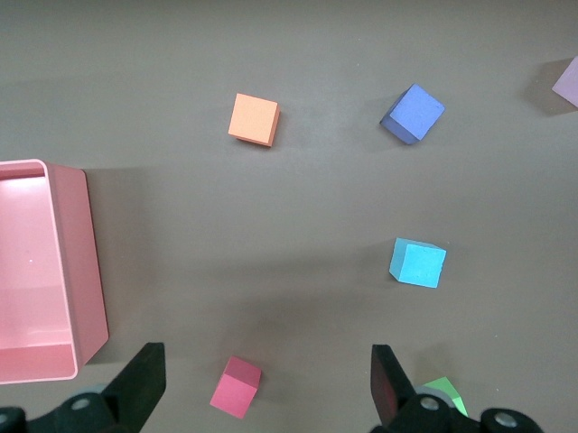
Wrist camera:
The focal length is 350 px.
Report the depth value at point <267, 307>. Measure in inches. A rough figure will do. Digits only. 23
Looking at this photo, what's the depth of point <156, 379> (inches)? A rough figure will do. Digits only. 6
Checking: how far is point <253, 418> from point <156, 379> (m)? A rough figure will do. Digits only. 0.55
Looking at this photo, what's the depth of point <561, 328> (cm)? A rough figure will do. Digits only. 59
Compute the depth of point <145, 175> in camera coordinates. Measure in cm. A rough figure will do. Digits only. 57
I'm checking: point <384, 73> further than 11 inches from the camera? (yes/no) Yes
